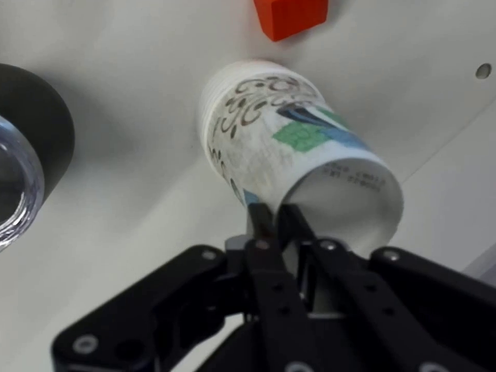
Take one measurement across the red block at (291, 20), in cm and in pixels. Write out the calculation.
True span ≈ 4.4 cm
Edges: (260, 20), (325, 20)
Span in pixels = 325 - 260 = 65 px
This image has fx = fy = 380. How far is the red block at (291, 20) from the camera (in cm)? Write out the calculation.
Depth = focal length · true span / span in pixels = 380 · 4.4 / 65 = 25.7 cm
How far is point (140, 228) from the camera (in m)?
0.339
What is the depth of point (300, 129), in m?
0.184
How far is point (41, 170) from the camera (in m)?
0.190
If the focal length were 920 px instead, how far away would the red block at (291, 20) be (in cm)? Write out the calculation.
Depth = focal length · true span / span in pixels = 920 · 4.4 / 65 = 62.3 cm
